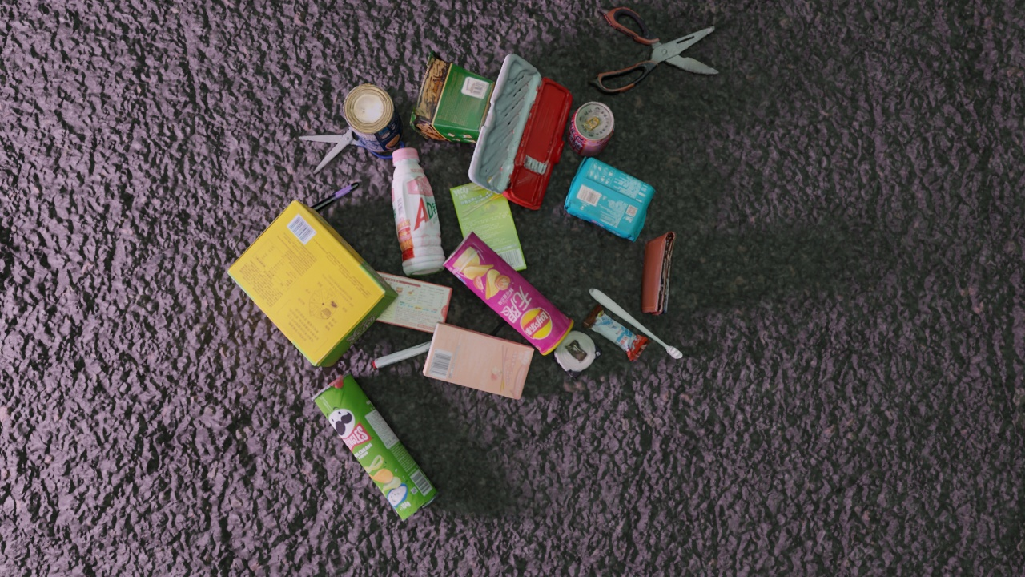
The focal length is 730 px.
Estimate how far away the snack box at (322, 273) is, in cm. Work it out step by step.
Edges: (261, 234), (361, 334)
True size ≈ 21.5 cm
Apparent size = √((361 − 261)² + (334 − 234)²) = 141 px
Distance = focal length × true size ÷ apparent size = 730 × 21.5 ÷ 141 = 111.3 cm
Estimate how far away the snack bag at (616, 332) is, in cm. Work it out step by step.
Edges: (589, 313), (642, 352)
True size ≈ 10.3 cm
Apparent size = √((642 − 589)² + (352 − 313)²) = 66 px
Distance = focal length × true size ÷ apparent size = 730 × 10.3 ÷ 66 = 113.9 cm
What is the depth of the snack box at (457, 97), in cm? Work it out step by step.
Edges: (458, 65), (436, 140)
True size ≈ 11.8 cm
Apparent size = √((458 − 436)² + (140 − 65)²) = 78 px
Distance = focal length × true size ÷ apparent size = 730 × 11.8 ÷ 78 = 110.4 cm
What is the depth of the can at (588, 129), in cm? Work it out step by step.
Edges: (590, 101), (590, 156)
True size ≈ 8.6 cm
Apparent size = 156 − 101 = 55 px
Distance = focal length × true size ÷ apparent size = 730 × 8.6 ÷ 55 = 114.1 cm
